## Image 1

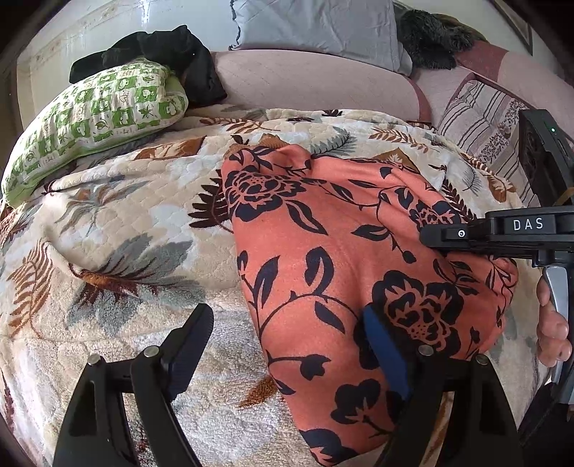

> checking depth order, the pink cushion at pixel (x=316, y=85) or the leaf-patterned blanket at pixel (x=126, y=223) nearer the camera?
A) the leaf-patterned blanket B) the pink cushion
A) the leaf-patterned blanket
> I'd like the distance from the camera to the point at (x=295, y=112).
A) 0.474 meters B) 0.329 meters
A) 0.474 meters
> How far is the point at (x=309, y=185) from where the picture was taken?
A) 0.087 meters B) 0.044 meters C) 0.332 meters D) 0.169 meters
D) 0.169 meters
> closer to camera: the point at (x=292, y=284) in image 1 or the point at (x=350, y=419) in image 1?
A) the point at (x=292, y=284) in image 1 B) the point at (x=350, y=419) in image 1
B) the point at (x=350, y=419) in image 1
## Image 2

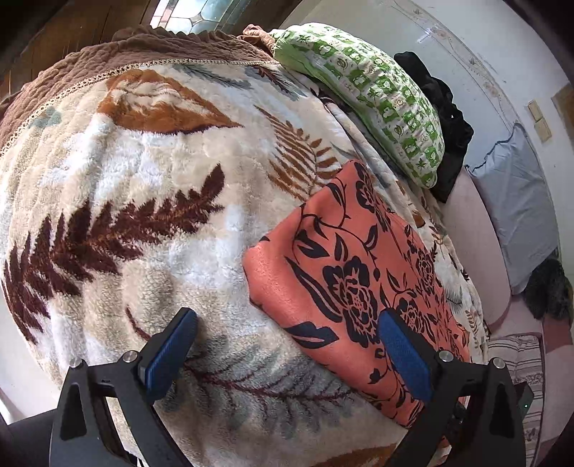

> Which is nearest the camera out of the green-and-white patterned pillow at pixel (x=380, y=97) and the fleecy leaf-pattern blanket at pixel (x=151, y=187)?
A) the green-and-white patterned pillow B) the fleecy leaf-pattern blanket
B) the fleecy leaf-pattern blanket
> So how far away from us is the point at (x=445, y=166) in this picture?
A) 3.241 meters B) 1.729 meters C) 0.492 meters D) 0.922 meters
C) 0.492 meters
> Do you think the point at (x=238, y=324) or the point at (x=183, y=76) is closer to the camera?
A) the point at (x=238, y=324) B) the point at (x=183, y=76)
A) the point at (x=238, y=324)
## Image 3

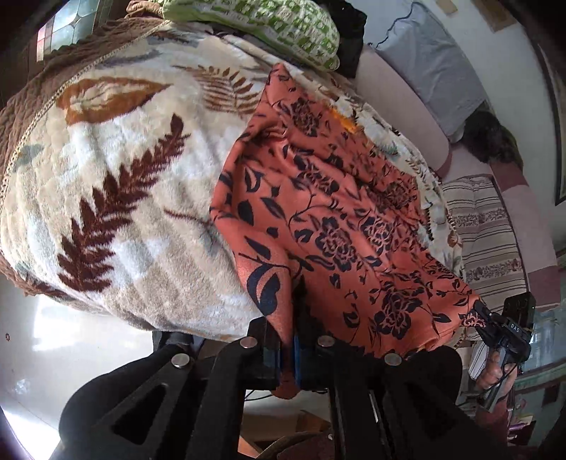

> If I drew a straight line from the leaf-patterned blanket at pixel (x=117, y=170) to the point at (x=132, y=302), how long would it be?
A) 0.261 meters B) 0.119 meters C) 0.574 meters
B) 0.119 meters
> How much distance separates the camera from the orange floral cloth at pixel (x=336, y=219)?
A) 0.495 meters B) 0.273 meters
B) 0.273 meters
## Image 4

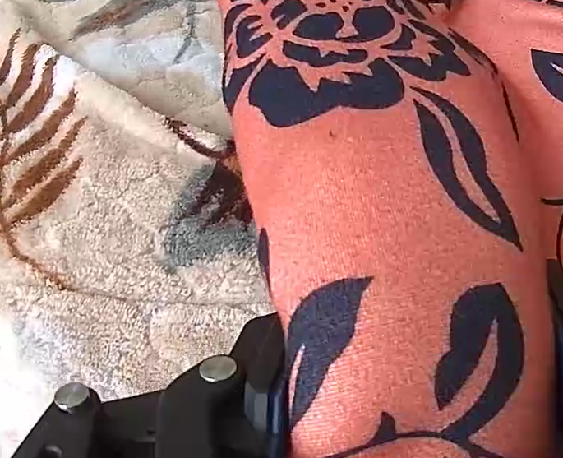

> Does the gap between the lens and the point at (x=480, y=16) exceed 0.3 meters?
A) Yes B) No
B) No
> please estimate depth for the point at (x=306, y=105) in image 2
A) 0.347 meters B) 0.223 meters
A) 0.347 meters
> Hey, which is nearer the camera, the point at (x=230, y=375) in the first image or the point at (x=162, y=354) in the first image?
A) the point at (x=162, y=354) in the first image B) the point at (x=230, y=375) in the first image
A) the point at (x=162, y=354) in the first image
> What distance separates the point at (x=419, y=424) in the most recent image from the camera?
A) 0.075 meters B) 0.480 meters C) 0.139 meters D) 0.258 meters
A) 0.075 meters
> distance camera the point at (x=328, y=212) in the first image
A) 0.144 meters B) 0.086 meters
A) 0.144 meters
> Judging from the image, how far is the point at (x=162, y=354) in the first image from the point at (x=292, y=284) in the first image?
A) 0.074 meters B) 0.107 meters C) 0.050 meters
A) 0.074 meters
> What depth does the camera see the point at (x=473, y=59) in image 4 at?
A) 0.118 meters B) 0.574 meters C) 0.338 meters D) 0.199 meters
A) 0.118 meters
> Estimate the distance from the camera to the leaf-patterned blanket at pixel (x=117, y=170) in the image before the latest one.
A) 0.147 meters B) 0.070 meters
A) 0.147 meters
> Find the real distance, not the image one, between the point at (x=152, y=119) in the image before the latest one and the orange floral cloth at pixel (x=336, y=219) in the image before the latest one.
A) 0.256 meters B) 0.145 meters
A) 0.256 meters
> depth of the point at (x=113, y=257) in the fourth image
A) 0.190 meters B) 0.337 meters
A) 0.190 meters
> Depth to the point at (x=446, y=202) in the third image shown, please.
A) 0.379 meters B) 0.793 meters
B) 0.793 meters
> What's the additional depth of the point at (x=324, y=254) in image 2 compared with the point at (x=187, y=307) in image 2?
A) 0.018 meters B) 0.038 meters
B) 0.038 meters
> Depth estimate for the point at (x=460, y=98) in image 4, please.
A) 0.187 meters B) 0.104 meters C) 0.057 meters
B) 0.104 meters
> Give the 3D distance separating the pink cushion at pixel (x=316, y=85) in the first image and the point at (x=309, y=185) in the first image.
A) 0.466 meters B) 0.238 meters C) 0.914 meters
A) 0.466 meters
